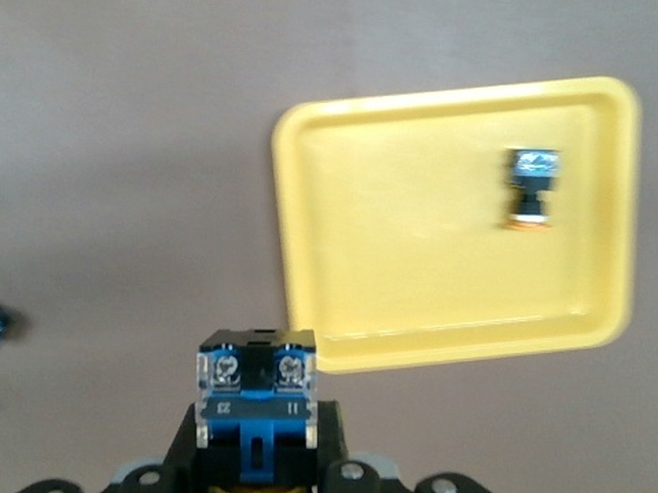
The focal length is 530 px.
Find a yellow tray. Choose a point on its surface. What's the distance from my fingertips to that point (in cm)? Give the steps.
Where the fingertips would meet: pixel (263, 429), depth ≈ 16.4 cm
Yellow tray: pixel (410, 273), depth ≈ 54.1 cm
Forward = object depth - fingertip depth = 54.1 - 16.4 = 37.7 cm
Right of the fingertips ≈ 12.4 cm
Down from the fingertips ≈ -2.1 cm
Distance = √(forward² + right² + down²) = √(37.7² + 12.4² + (-2.1)²) = 39.7 cm
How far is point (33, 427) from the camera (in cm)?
57.6
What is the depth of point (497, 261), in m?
0.539
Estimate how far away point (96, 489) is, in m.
0.594
